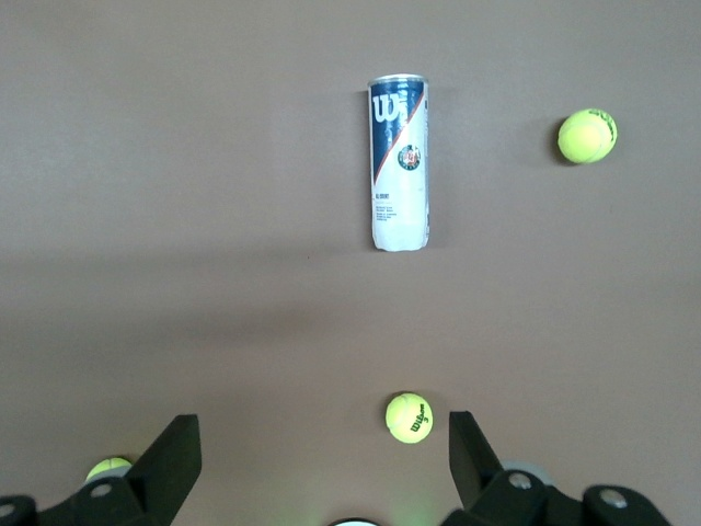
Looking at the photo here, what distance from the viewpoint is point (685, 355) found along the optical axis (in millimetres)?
631

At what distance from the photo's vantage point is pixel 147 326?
0.619 m

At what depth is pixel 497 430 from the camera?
65.5 centimetres

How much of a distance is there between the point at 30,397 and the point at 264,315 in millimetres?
387

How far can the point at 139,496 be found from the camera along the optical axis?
112mm

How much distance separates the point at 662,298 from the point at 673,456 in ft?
0.870

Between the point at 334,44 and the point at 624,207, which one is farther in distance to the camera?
the point at 624,207

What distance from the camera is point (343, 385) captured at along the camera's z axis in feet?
2.095

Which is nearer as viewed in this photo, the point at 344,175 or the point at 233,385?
the point at 344,175

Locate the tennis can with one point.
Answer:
(399, 163)

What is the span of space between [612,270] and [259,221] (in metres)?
0.508

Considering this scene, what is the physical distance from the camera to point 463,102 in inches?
21.98

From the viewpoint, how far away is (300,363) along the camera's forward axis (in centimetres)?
63.1

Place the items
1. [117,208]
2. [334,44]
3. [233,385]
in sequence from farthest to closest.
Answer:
1. [233,385]
2. [117,208]
3. [334,44]

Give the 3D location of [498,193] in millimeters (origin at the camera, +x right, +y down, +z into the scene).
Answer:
(201, -98, 583)

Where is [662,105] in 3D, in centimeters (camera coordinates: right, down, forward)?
(41.1, -21.2, 55.8)

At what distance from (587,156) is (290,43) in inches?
15.91

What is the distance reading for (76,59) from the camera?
0.545 m
